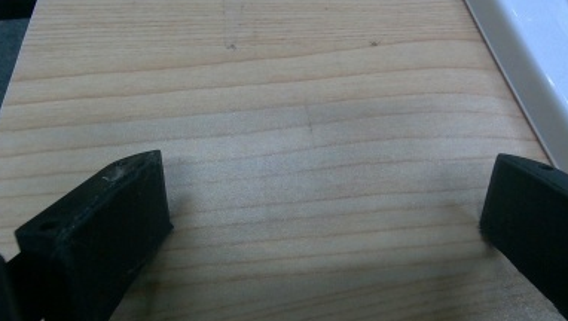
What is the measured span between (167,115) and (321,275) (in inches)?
2.88

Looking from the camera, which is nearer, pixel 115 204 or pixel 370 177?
pixel 115 204

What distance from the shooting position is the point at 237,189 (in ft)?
0.331

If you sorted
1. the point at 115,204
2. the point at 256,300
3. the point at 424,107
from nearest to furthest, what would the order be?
the point at 115,204
the point at 256,300
the point at 424,107

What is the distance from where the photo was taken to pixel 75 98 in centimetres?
11.6

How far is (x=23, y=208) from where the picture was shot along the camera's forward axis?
0.100 meters

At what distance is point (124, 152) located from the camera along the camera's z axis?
0.351 feet

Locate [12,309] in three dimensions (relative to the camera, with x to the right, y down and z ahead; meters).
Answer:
(-0.039, 0.021, 0.048)

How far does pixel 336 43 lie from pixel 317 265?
82 mm

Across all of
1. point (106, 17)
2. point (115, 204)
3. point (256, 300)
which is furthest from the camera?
point (106, 17)

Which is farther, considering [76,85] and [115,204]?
[76,85]

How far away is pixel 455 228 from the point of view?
9.4 cm

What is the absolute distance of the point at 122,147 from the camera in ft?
0.353

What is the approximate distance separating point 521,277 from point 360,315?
4.7cm

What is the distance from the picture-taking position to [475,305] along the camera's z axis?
8.6 cm

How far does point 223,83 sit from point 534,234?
10.0 centimetres

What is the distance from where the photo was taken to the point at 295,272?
91 mm

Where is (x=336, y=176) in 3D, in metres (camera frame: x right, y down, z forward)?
(0.017, 0.005, 0.102)

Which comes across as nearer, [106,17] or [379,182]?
[379,182]

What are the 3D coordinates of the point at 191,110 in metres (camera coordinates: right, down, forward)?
(-0.032, -0.017, 0.113)

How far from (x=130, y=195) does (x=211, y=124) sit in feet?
0.145

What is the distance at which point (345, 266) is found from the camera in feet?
0.298
